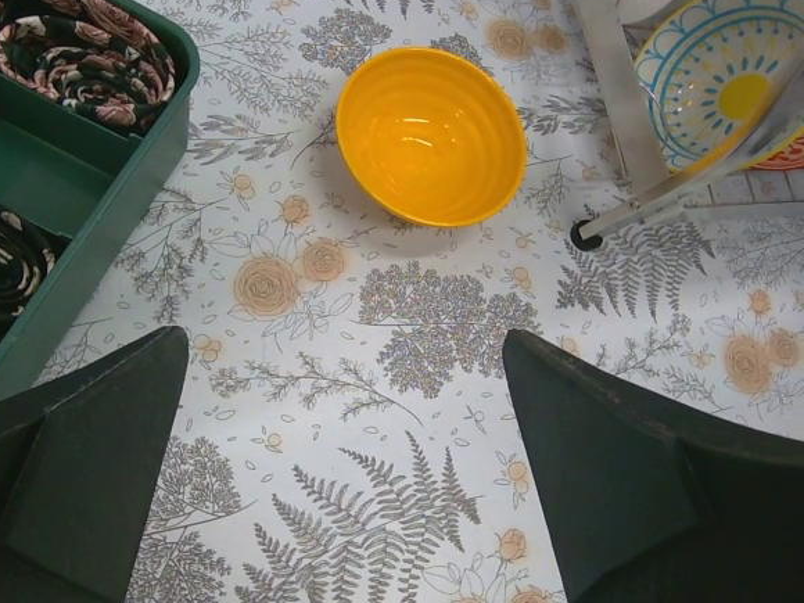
What distance along the pointing axis separates the jaws from the green compartment tray near x=85, y=180? Answer in millimeters. Format: JSON
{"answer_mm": 172}
what's the forward distance to the yellow bowl near x=430, y=130 from the fingertips along the gripper's pointing direction
Answer in millimeters. Format: JSON
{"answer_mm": 240}
I want to know the distance between the gripper fingertips and the blue-patterned bowl near x=725, y=49. Answer in millimeters. Format: JSON
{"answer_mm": 390}
How far is the yellow bowl near x=430, y=130 laterally from where the fingertips are? Answer in millimeters. Format: JSON Count right as positive.
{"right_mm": 57}
